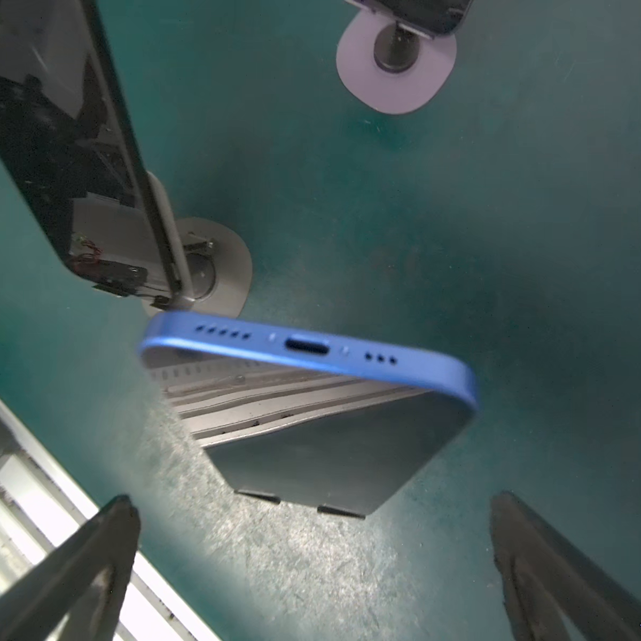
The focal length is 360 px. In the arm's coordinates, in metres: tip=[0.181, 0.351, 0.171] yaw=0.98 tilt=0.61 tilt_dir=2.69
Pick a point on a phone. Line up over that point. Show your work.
Phone: at (319, 417)
Spot straight below the gripper: (322, 428)
Offset right in the image ≈ 0.007 m
Offset up in the image ≈ 0.027 m
Image right, in the arm's axes = (cos(yaw), sin(yaw)) = (cos(0.98), sin(0.98)) = (0.557, 0.830)
Image up, in the arm's axes = (-sin(yaw), cos(yaw)) = (-0.830, 0.557)
Move = offset right * image right + offset up * image up = 0.007 * (0.557, 0.830) + 0.027 * (-0.830, 0.557) = (-0.019, 0.021) m
New position = tip + move = (0.181, 0.351) + (-0.019, 0.021) = (0.162, 0.372) m
Distance to move = sqrt((-0.019)^2 + 0.021^2) = 0.028 m
Lined up to begin with (within 0.02 m)? 0.028 >= 0.02, so no
